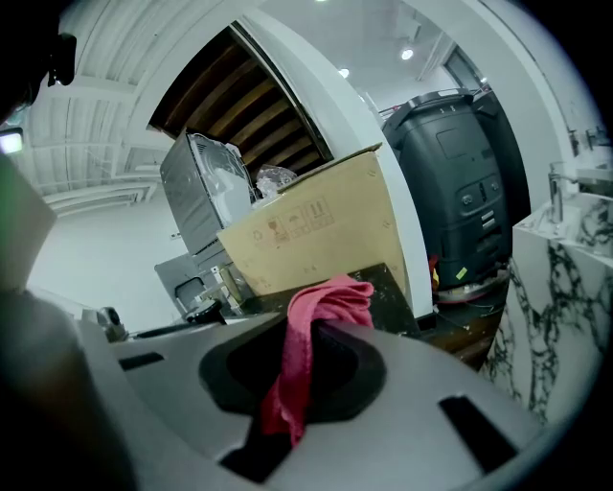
Question: Quick one: depth of the spot at pixel (179, 184)?
Answer: 32.0 inches

Question: Point to the cloth, then give the depth in inches. If it isn't there, say "can't see it".
Answer: (305, 339), 2.7 inches

Question: Along the viewing direction, how far away is the spot at pixel (242, 252)?
Answer: 17.7 inches

